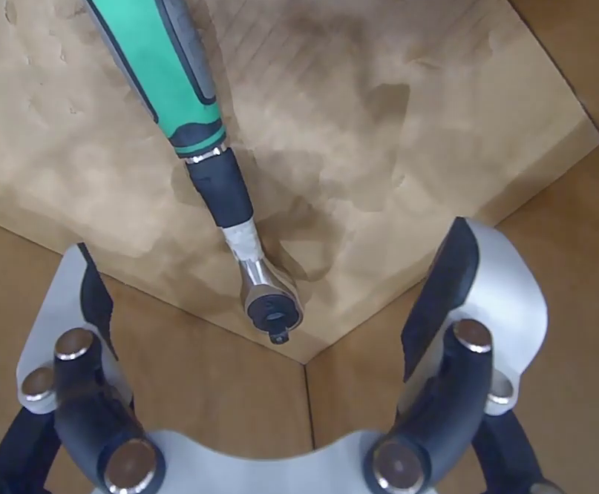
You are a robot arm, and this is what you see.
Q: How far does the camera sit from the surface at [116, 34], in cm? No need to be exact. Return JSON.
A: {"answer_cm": 11}
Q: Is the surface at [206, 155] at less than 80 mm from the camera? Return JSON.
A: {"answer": false}
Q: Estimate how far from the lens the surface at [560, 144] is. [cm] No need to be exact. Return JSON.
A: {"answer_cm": 18}
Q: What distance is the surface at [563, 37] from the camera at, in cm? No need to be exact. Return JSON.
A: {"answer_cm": 13}
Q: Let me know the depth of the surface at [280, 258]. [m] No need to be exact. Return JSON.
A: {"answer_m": 0.21}
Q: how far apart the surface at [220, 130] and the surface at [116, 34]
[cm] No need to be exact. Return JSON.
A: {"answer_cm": 5}
